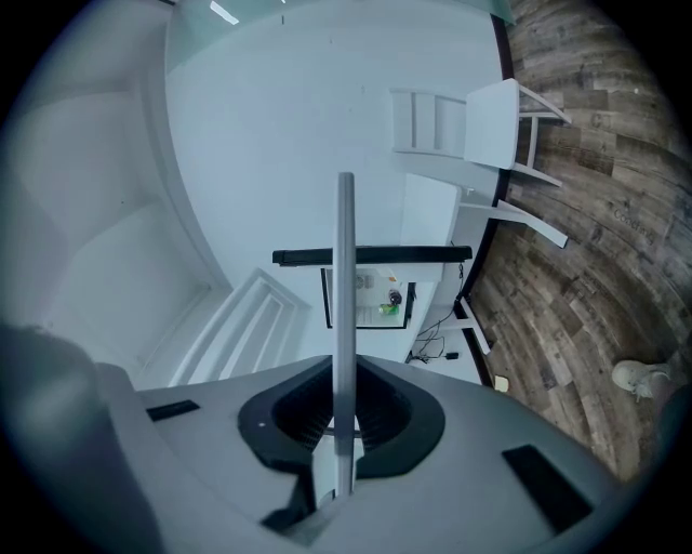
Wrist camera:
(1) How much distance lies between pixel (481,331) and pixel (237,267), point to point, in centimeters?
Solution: roughly 236.6 centimeters
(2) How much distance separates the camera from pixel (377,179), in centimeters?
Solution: roughly 95.3 centimeters
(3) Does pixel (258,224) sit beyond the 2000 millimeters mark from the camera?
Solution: no
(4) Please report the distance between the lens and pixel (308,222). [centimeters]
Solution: roughly 117.4 centimeters
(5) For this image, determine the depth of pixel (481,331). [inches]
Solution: roughly 42.9 inches
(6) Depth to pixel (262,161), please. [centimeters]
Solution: roughly 93.0 centimeters
